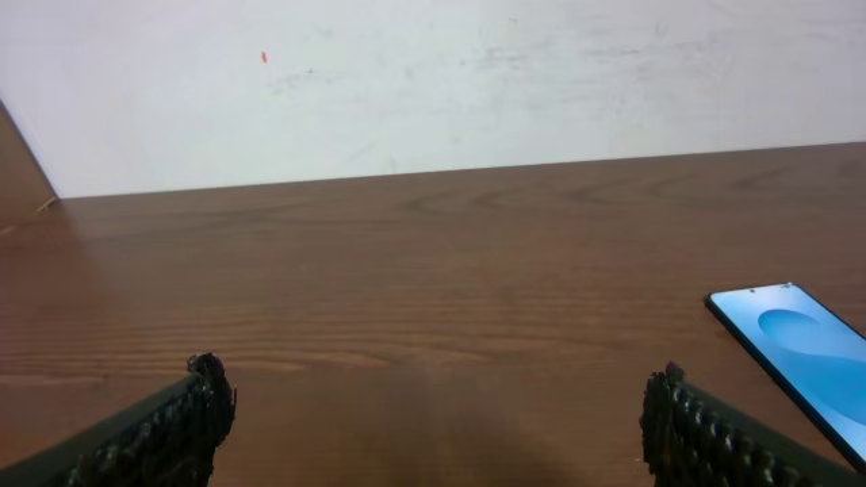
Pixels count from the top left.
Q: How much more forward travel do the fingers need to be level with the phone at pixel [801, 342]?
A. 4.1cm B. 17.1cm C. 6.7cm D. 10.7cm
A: B. 17.1cm
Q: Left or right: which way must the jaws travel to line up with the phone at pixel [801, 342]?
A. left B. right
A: B. right
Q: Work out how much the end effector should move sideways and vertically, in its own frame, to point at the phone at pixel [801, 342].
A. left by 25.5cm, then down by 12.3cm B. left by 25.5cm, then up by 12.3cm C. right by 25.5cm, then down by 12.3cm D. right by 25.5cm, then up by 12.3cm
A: C. right by 25.5cm, then down by 12.3cm
